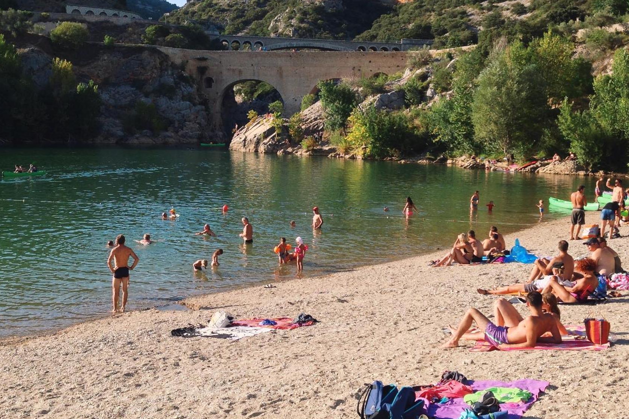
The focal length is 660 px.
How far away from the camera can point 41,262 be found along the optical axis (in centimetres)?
1836

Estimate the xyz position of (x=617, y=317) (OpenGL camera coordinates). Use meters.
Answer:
(4.69, -1.68, -10.29)

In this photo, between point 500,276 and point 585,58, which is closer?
point 500,276

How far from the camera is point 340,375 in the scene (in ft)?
28.0

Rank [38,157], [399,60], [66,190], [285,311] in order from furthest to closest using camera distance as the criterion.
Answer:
1. [399,60]
2. [38,157]
3. [66,190]
4. [285,311]

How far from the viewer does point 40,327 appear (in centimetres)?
1278

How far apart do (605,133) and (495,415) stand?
4280 cm

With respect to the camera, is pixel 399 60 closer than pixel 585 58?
No

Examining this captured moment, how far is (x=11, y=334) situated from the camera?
12.3 m

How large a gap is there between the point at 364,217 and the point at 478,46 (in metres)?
43.1

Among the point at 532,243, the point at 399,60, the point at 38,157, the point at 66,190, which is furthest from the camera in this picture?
the point at 399,60

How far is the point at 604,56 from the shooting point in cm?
5503

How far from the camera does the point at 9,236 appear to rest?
22143 millimetres

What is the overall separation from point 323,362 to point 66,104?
238ft

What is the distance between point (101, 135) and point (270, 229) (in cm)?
6061

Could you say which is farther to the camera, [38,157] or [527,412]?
[38,157]

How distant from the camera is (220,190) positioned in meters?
36.8

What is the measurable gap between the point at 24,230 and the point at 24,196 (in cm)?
970

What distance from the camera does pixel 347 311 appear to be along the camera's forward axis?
12669 millimetres

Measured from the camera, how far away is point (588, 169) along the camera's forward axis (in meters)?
45.8

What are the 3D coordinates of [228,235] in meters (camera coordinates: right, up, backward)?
(-3.05, -0.94, -23.35)

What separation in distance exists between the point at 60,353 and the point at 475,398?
22.3 ft

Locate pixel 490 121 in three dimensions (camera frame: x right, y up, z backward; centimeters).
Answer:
(1347, 669, -5054)
